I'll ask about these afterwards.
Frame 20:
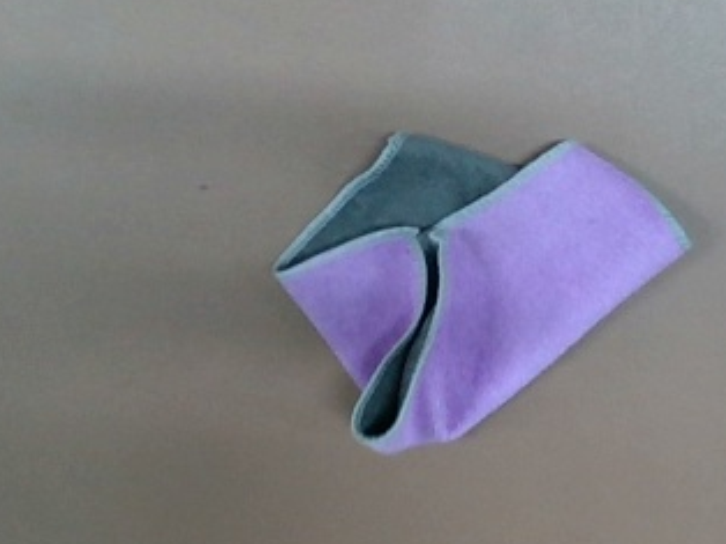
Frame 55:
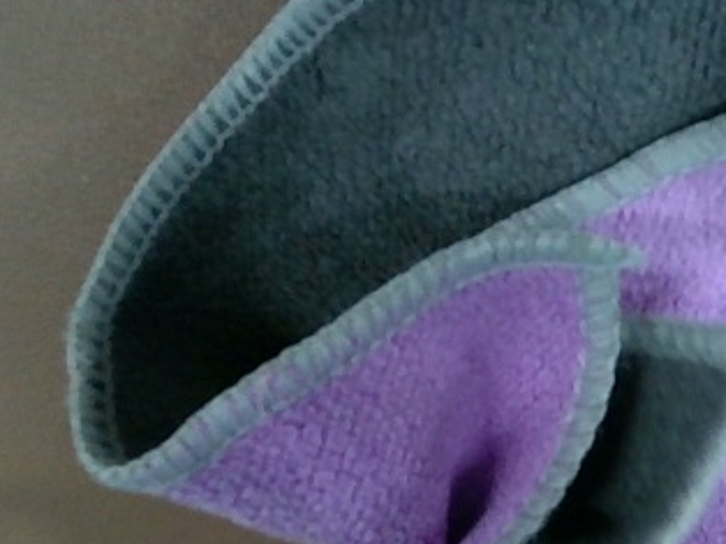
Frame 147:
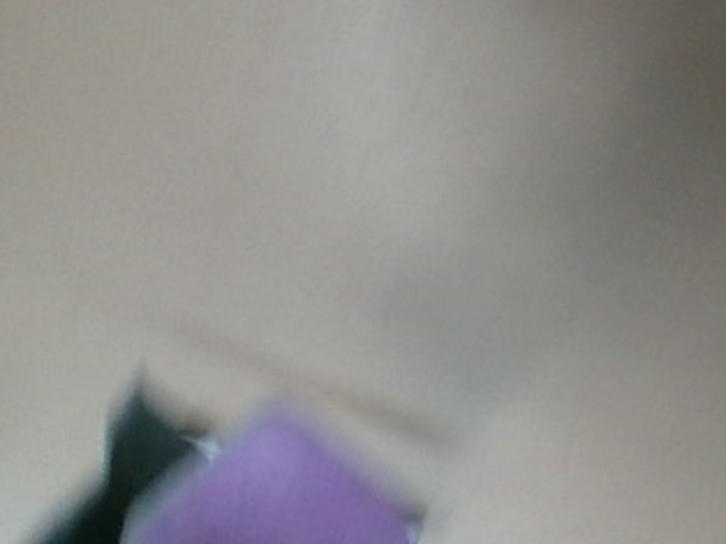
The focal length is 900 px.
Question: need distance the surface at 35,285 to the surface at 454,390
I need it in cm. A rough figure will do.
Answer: 36 centimetres

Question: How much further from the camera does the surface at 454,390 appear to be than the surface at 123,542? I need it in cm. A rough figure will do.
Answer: 42 centimetres

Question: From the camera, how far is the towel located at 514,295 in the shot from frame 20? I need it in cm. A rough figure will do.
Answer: 44 centimetres

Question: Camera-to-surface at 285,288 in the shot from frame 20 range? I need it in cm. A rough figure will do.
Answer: 47 centimetres

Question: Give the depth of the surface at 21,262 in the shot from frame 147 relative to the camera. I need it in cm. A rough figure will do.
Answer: 78 centimetres

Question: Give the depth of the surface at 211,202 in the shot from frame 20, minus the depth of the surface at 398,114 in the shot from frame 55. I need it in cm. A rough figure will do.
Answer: 35 centimetres

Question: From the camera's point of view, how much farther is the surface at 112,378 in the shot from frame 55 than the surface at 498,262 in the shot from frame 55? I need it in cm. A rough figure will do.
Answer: 2 centimetres

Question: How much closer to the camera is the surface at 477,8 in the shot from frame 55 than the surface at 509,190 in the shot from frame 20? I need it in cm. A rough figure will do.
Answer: 32 centimetres

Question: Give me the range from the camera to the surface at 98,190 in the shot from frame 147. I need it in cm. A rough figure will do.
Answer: 68 centimetres

